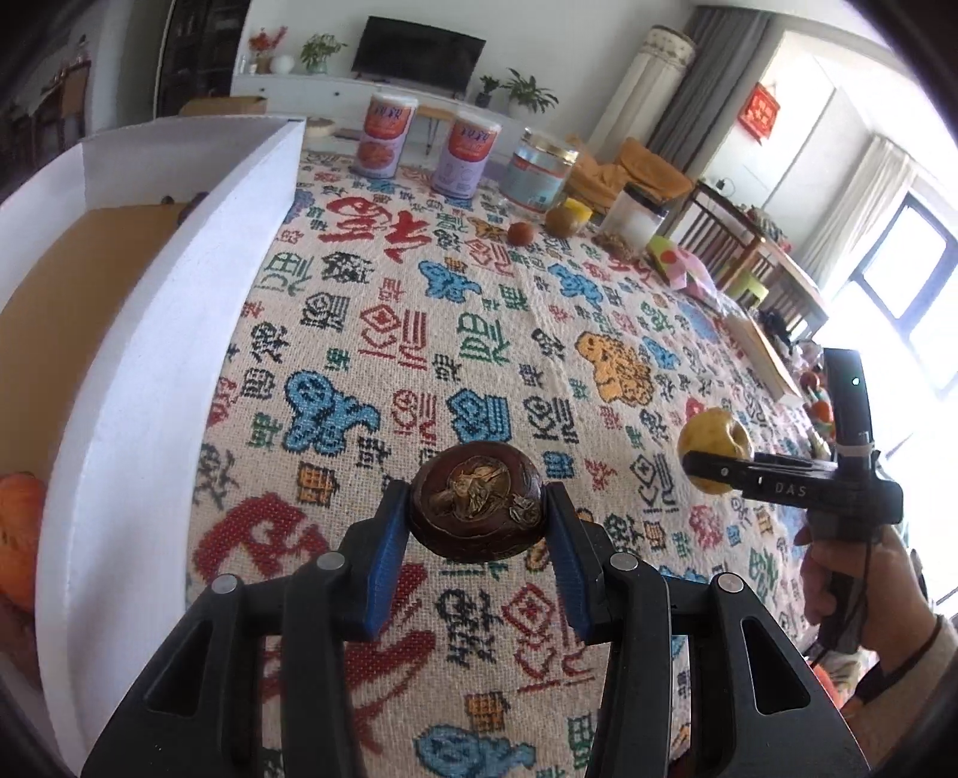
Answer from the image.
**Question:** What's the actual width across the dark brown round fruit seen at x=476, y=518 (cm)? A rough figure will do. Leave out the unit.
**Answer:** 4

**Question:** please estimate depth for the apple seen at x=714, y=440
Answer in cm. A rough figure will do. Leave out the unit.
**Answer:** 24

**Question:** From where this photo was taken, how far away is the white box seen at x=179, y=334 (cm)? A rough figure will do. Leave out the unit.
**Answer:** 12

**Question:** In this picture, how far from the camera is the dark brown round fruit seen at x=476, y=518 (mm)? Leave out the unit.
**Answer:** 99

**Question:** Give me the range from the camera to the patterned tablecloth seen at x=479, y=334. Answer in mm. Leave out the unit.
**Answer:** 295

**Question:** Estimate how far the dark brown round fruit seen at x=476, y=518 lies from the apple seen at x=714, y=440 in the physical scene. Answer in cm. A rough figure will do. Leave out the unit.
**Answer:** 23

